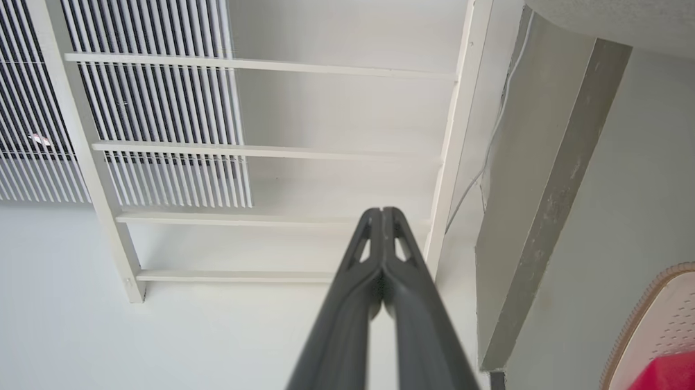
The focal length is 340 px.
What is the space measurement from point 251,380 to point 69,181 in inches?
32.52

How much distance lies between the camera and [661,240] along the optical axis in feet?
1.556

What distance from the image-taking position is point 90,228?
107.7cm

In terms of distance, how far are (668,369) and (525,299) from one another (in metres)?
0.471

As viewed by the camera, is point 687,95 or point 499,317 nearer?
point 687,95

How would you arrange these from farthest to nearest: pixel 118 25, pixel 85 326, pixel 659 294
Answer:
1. pixel 85 326
2. pixel 118 25
3. pixel 659 294

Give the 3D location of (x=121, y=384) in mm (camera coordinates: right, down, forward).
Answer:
(-618, 520, 961)

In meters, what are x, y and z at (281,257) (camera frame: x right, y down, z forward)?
(-0.196, 0.190, 1.052)

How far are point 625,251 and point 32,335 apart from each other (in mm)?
1477

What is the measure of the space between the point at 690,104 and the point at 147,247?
1.277 metres

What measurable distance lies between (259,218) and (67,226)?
2.146 ft

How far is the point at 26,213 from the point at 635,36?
4.878 ft

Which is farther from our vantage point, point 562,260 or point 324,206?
point 324,206

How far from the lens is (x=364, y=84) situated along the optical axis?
3.139 ft

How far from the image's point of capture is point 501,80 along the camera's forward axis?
0.908m

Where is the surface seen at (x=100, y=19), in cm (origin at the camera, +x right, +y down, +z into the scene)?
(-50.1, -35.8, 70.6)

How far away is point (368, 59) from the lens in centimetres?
93.4

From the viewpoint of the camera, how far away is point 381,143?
3.436ft

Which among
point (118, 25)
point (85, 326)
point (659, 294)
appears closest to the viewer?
point (659, 294)

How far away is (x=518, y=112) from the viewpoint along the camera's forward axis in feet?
2.647

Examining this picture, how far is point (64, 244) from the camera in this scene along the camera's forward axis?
1.062m

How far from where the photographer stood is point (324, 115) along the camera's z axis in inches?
39.88

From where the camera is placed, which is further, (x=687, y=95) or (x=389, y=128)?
(x=389, y=128)
